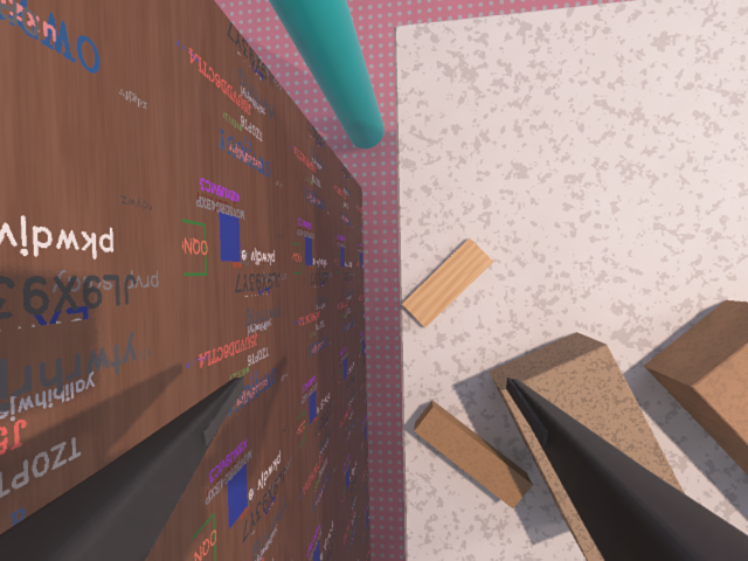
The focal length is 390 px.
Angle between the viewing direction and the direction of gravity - 8°
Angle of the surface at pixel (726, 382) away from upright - 90°
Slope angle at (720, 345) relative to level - 90°
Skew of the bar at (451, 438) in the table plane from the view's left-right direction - 36°
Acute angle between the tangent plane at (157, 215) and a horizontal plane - 90°
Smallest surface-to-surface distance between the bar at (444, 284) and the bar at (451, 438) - 6.0 cm
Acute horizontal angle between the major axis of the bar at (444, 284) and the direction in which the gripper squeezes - 45°
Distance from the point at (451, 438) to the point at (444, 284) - 11.8 cm
